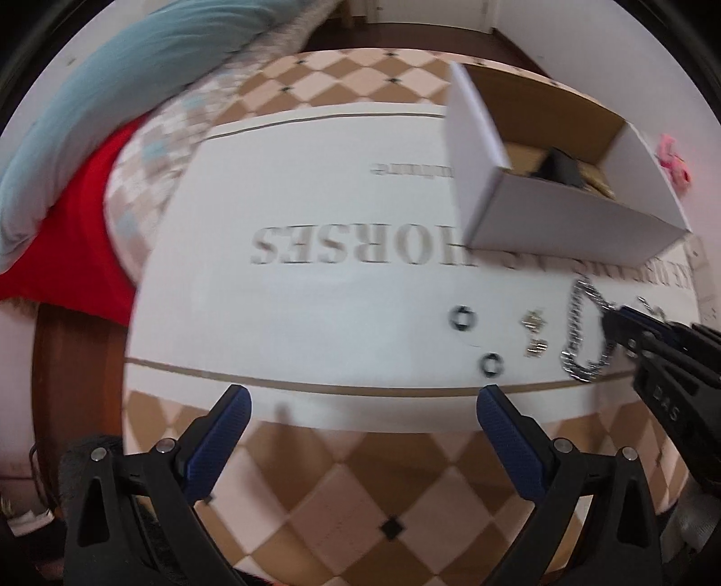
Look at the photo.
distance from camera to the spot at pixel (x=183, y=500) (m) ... 0.042
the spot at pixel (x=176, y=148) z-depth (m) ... 0.213
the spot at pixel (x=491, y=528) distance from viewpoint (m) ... 0.112
